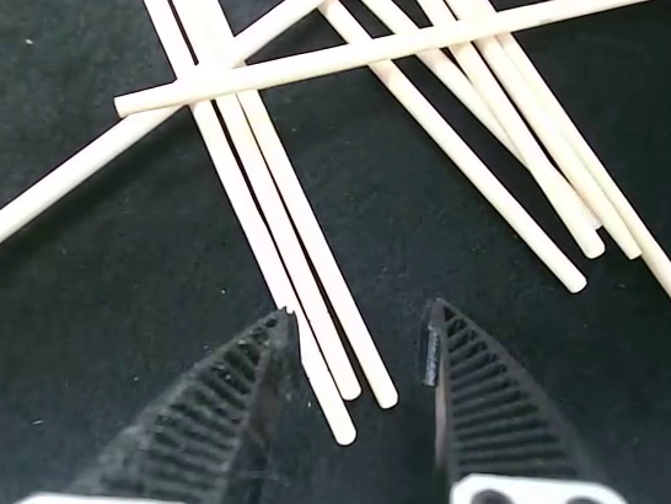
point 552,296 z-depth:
166 mm
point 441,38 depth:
158 mm
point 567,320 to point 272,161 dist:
98 mm
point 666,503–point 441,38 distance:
153 mm
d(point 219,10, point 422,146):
69 mm
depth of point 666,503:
166 mm
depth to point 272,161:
155 mm
